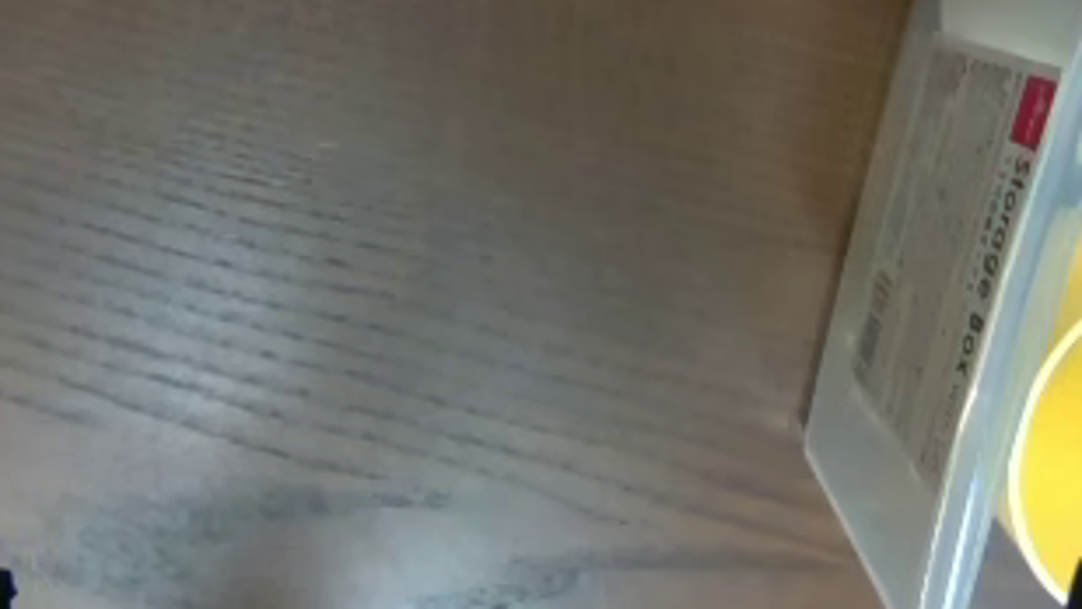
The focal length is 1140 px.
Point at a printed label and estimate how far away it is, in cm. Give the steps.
Position in the image: (971, 138)
Edge pixels: (887, 426), (986, 54)
Size in pixels = sqrt((986 - 887)^2 + (426 - 54)^2) = 385 px
Physical size ≈ 7.8 cm
Depth = focal length * physical size / size in pixels = 1140 * 7.8 / 385 = 23.1 cm
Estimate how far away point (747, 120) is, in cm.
27.2
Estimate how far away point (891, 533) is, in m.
0.223
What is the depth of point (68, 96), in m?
0.255
